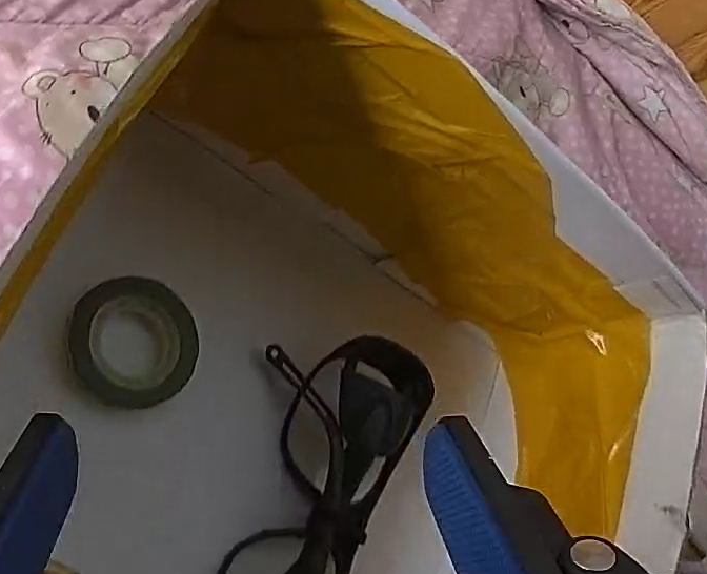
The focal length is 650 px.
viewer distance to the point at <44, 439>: 10 cm
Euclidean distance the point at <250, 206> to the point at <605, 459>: 18 cm
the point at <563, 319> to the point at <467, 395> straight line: 6 cm
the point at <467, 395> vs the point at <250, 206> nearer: The point at <250, 206>
